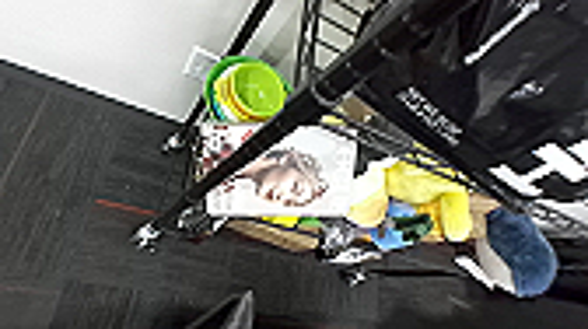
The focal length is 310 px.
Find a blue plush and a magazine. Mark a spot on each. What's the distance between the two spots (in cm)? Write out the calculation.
Blue plush: pixel (519, 243), depth: about 76.8 cm
Magazine: pixel (295, 183), depth: about 58.3 cm
Offset across the image: about 57.6 cm
Depth offset = 76.8 - 58.3 = 18.5 cm
Straight-line distance = sqrt(offset across the image^2 + depth offset^2) = sqrt(57.6^2 + 18.5^2) = 60.5 cm
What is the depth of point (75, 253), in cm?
95.2
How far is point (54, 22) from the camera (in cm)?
87.2
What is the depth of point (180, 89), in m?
1.072
